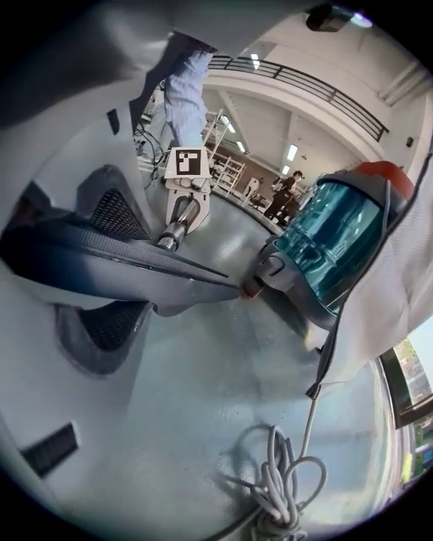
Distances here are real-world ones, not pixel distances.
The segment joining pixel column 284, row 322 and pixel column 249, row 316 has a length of 4.5 inches.
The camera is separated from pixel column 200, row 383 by 4.8 inches.
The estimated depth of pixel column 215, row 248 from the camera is 14.3 inches.
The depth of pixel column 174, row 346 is 5.6 inches.
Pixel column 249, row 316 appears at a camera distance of 9.3 inches.
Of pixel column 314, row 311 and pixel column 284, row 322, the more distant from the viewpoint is pixel column 284, row 322.
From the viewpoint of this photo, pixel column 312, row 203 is 9.4 inches away.
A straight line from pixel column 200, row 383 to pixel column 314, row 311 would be 10.1 inches long.
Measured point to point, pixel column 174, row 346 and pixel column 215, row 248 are 10.8 inches apart.
